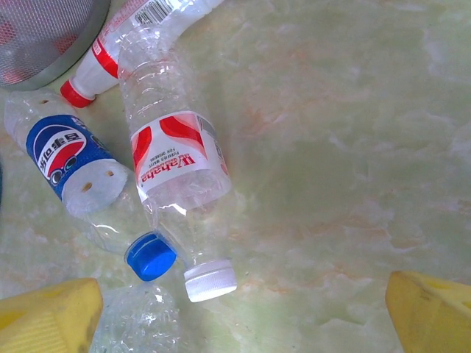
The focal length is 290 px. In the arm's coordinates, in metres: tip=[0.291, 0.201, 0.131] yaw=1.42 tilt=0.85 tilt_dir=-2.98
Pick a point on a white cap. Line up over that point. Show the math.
White cap: at (211, 279)
Where the gripper would land: (299, 286)
Offset right in the picture ≈ -0.044 m
Offset up in the picture ≈ 0.004 m
Picture right, in the arm's axes = (cos(yaw), sin(yaw)) = (cos(1.42), sin(1.42)) = (0.150, 0.989)
Picture up, in the arm's axes = (-sin(yaw), cos(yaw)) = (-0.989, 0.150)
Move = offset right * picture right + offset up * picture up = -0.044 * (0.150, 0.989) + 0.004 * (-0.989, 0.150) = (-0.011, -0.043) m
Target = tip + move = (0.291, 0.201) + (-0.011, -0.043) = (0.280, 0.158) m
Distance to move = sqrt((-0.011)^2 + (-0.043)^2) = 0.044 m
Lined up already (within 0.02 m)? 0.044 >= 0.02, so no
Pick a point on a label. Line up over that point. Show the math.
Label: at (61, 145)
Where the gripper would land: (299, 286)
Offset right in the picture ≈ -0.172 m
Offset up in the picture ≈ 0.110 m
Picture right, in the arm's axes = (cos(yaw), sin(yaw)) = (cos(1.42), sin(1.42)) = (0.150, 0.989)
Picture up, in the arm's axes = (-sin(yaw), cos(yaw)) = (-0.989, 0.150)
Move = offset right * picture right + offset up * picture up = -0.172 * (0.150, 0.989) + 0.110 * (-0.989, 0.150) = (-0.135, -0.154) m
Target = tip + move = (0.291, 0.201) + (-0.135, -0.154) = (0.156, 0.047) m
Distance to move = sqrt((-0.135)^2 + (-0.154)^2) = 0.205 m
Lined up already (within 0.02 m)? 0.205 >= 0.02, so no
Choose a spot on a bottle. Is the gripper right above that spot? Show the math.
Bottle: at (93, 187)
Where the gripper would land: (299, 286)
Offset right in the picture ≈ -0.130 m
Offset up in the picture ≈ 0.069 m
Picture right, in the arm's axes = (cos(yaw), sin(yaw)) = (cos(1.42), sin(1.42)) = (0.150, 0.989)
Picture up, in the arm's axes = (-sin(yaw), cos(yaw)) = (-0.989, 0.150)
Move = offset right * picture right + offset up * picture up = -0.130 * (0.150, 0.989) + 0.069 * (-0.989, 0.150) = (-0.088, -0.118) m
Target = tip + move = (0.291, 0.201) + (-0.088, -0.118) = (0.203, 0.083) m
Distance to move = sqrt((-0.088)^2 + (-0.118)^2) = 0.147 m
Lined up (within 0.02 m)? 0.147 >= 0.02, so no
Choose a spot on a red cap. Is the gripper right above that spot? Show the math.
Red cap: at (71, 95)
Where the gripper would land: (299, 286)
Offset right in the picture ≈ -0.218 m
Offset up in the picture ≈ 0.195 m
Picture right, in the arm's axes = (cos(yaw), sin(yaw)) = (cos(1.42), sin(1.42)) = (0.150, 0.989)
Picture up, in the arm's axes = (-sin(yaw), cos(yaw)) = (-0.989, 0.150)
Move = offset right * picture right + offset up * picture up = -0.218 * (0.150, 0.989) + 0.195 * (-0.989, 0.150) = (-0.226, -0.186) m
Target = tip + move = (0.291, 0.201) + (-0.226, -0.186) = (0.065, 0.015) m
Distance to move = sqrt((-0.226)^2 + (-0.186)^2) = 0.293 m
Lined up (within 0.02 m)? 0.293 >= 0.02, so no
